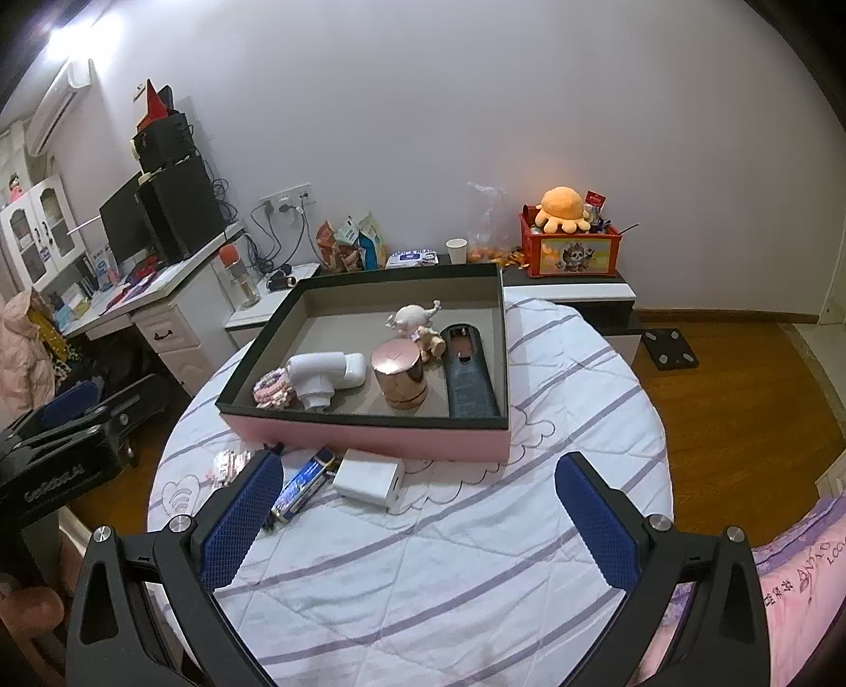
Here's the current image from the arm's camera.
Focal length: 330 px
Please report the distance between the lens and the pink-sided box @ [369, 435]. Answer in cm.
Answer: Roughly 26.1 cm
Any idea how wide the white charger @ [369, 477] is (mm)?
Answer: Roughly 54 mm
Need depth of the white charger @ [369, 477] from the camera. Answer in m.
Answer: Roughly 0.252 m
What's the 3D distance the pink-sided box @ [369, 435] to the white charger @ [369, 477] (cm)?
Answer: Roughly 3.5 cm
